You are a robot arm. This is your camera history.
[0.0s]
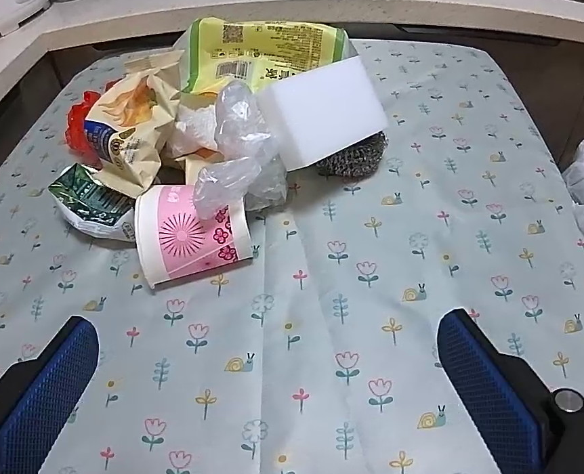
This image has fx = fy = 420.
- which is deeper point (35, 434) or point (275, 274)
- Point (275, 274).
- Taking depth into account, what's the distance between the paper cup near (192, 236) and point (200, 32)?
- About 208 mm.
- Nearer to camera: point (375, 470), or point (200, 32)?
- Point (375, 470).
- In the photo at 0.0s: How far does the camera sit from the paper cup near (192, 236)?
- About 306 mm.
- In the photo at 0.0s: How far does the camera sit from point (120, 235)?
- About 339 mm.
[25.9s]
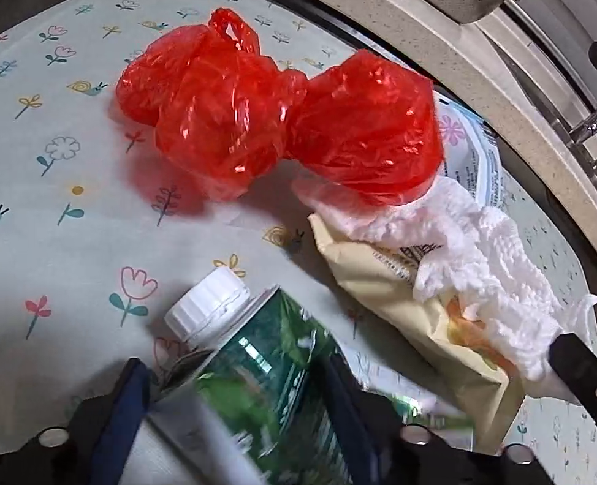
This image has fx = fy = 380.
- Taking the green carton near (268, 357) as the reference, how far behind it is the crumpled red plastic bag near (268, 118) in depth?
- About 24 mm.
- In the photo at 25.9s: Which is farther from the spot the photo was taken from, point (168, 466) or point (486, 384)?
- Point (486, 384).
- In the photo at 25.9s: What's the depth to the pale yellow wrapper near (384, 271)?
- About 158 mm.
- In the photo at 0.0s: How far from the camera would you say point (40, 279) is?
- About 337 mm.
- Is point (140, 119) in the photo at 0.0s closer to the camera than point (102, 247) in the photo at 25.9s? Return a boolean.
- False
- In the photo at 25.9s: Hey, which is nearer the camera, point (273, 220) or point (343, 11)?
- Point (273, 220).
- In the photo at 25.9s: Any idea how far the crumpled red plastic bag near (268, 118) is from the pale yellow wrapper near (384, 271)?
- About 78 mm.
